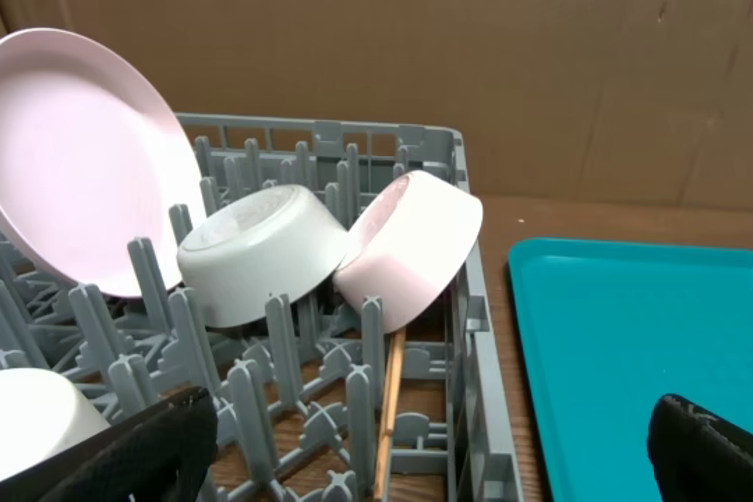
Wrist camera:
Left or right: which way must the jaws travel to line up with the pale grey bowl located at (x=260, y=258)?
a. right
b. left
b
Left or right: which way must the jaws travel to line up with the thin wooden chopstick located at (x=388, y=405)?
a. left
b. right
a
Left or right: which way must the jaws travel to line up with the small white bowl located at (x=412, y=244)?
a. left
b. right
a
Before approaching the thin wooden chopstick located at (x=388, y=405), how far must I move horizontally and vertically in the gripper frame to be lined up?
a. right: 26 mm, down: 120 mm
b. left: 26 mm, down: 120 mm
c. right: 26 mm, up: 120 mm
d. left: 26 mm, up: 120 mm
b
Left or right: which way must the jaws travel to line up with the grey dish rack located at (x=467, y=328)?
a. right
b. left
a
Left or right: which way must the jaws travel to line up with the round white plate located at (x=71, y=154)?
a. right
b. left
b
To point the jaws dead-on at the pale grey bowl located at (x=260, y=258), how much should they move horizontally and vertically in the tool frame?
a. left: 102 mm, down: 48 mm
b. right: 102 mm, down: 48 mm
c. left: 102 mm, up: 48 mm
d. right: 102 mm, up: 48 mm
a
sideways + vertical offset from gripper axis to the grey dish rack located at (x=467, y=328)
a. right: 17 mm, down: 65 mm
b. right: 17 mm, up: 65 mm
a
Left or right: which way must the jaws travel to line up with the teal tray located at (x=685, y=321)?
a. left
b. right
b
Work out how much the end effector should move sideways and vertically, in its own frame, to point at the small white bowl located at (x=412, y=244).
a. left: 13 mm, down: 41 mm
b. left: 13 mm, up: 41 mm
a
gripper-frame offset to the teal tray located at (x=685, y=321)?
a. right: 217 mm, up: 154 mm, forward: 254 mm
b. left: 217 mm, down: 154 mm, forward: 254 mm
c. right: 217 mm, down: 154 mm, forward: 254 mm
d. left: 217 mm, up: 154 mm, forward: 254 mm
c
